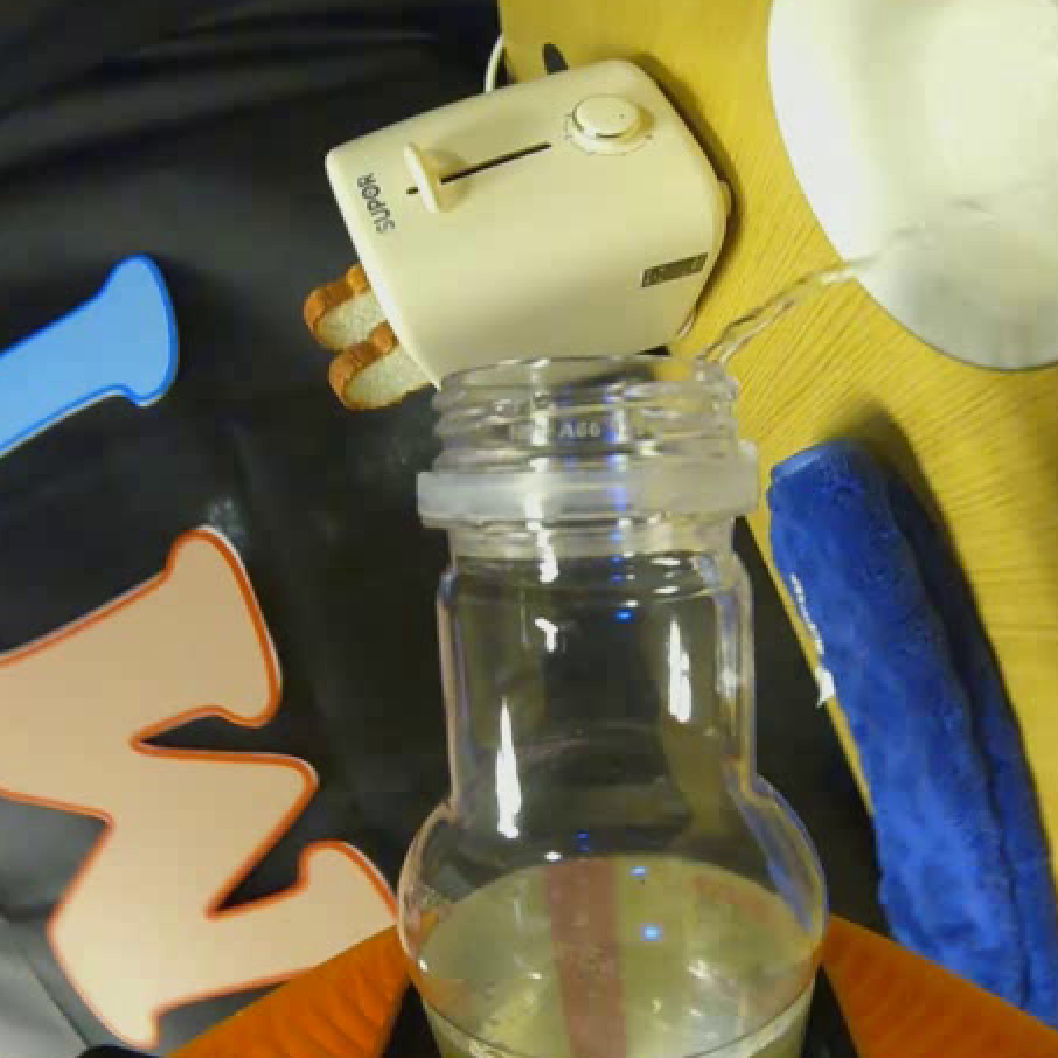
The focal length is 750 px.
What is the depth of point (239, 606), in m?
0.531
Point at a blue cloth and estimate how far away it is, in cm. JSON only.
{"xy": [860, 547], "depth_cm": 29.4}
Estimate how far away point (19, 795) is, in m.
0.484
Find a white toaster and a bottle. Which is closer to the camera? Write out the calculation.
White toaster: at (538, 197), depth ≈ 29.0 cm
Bottle: at (610, 886), depth ≈ 8.4 cm
Compare the depths: 8.4 < 29.0
Closer: bottle
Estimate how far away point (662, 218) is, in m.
0.310
